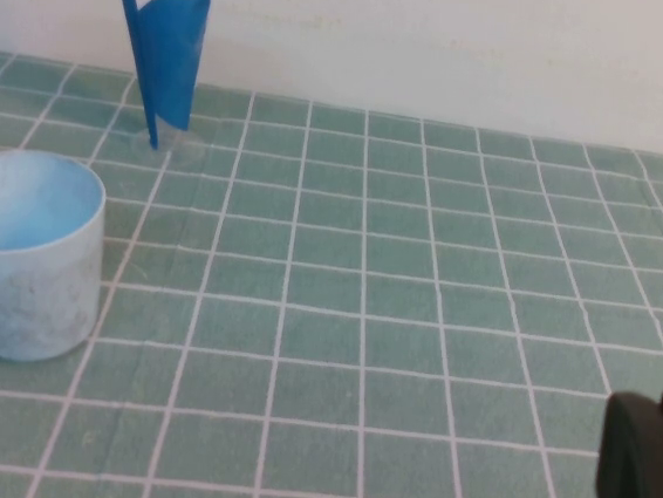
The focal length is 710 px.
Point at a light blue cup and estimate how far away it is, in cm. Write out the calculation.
Location: (53, 197)
Edges: (52, 155), (52, 356)
Size in pixels = 356 - 155 = 201 px
Real size ≈ 10.4 cm
Distance from the camera = focal length · real size / size in pixels = 710 · 10.4 / 201 = 36.7 cm
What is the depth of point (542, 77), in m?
0.578
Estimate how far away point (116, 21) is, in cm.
55.4
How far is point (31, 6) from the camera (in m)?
0.548
